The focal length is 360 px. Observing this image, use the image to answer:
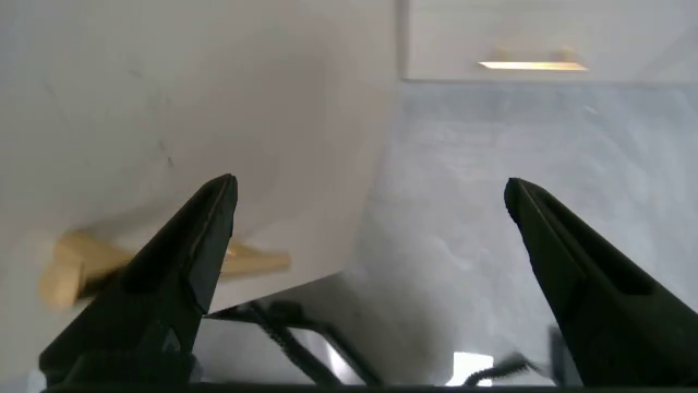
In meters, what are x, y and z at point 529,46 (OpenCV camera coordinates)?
(0.300, -0.246, 0.584)

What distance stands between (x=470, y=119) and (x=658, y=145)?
1.265ft

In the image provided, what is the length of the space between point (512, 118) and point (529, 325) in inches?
17.47

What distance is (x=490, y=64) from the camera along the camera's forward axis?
2.061 ft

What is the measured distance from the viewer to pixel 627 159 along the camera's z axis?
747 millimetres

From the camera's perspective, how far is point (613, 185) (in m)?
0.742

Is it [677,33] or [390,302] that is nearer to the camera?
[677,33]

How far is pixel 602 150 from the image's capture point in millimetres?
758

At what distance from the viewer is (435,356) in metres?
0.738

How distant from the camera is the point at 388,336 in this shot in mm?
757

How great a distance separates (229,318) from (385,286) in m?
0.341

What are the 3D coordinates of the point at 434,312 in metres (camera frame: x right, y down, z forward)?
(0.184, 0.246, 0.749)

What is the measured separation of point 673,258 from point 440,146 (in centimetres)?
50.6

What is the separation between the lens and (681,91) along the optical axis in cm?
75.7

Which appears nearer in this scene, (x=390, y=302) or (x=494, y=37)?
(x=494, y=37)

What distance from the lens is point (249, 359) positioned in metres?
0.540

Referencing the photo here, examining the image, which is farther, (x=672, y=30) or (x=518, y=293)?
(x=518, y=293)

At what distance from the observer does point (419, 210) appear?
0.788 metres

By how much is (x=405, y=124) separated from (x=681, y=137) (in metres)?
0.573

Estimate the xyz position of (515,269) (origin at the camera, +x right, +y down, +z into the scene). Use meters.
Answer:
(0.350, 0.153, 0.739)

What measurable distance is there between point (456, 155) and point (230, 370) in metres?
0.610
